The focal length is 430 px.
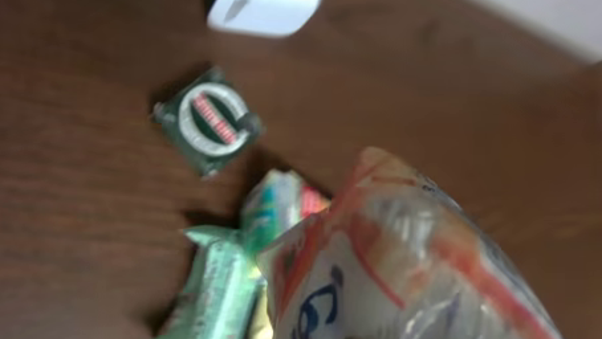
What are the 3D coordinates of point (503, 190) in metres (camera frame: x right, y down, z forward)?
(0.279, 0.028, 0.572)

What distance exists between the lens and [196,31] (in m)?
0.37

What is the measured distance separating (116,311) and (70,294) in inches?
1.22

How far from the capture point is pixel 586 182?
71.2cm

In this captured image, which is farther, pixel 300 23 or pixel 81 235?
pixel 300 23

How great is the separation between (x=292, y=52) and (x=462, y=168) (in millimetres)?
263

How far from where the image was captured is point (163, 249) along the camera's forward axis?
32.7cm

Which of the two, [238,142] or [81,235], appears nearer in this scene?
[81,235]

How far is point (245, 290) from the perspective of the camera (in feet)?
1.07

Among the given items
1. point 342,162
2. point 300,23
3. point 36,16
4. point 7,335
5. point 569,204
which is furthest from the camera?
point 569,204

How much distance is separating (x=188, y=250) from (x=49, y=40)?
0.573 feet

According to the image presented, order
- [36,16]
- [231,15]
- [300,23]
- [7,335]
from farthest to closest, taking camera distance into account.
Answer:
[300,23]
[231,15]
[36,16]
[7,335]

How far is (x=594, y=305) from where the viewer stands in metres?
0.67

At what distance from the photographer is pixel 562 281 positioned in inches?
24.61

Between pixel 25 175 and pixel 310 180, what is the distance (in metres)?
0.22

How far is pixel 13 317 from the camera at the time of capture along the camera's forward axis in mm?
273

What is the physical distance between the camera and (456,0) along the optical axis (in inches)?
22.66

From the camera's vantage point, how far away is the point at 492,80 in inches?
23.43

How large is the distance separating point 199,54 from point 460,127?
1.108 feet

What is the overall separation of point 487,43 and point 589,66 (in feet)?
1.10

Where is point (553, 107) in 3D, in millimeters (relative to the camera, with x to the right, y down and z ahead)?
(416, -102, 682)

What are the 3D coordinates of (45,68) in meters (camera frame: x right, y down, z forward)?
(-0.171, -0.068, 0.306)

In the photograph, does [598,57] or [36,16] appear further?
[598,57]
